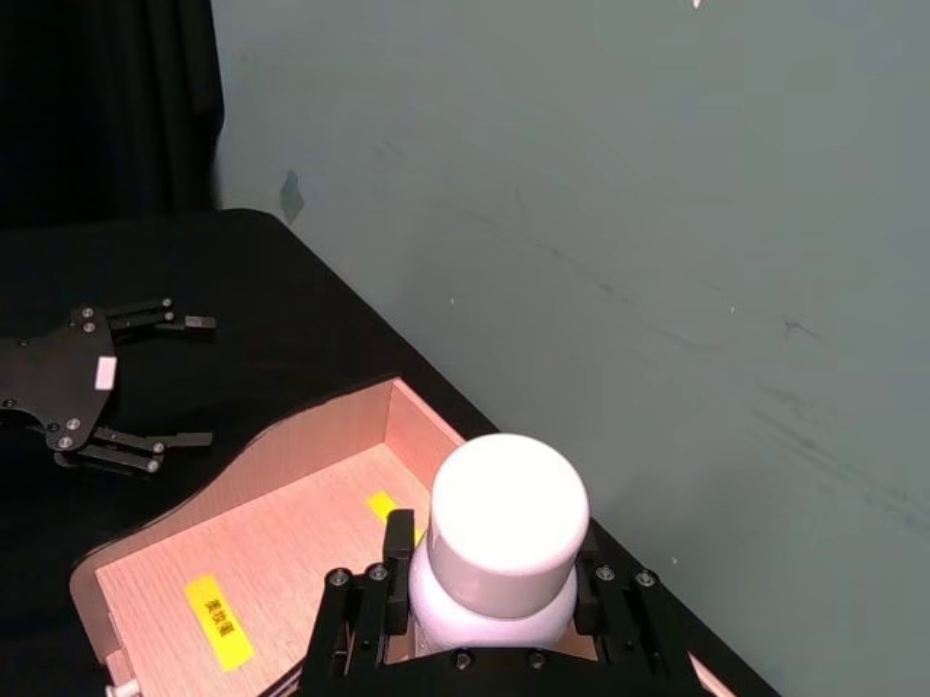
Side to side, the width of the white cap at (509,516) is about 3.1 cm.
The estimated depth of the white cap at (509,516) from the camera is 11.8 cm.
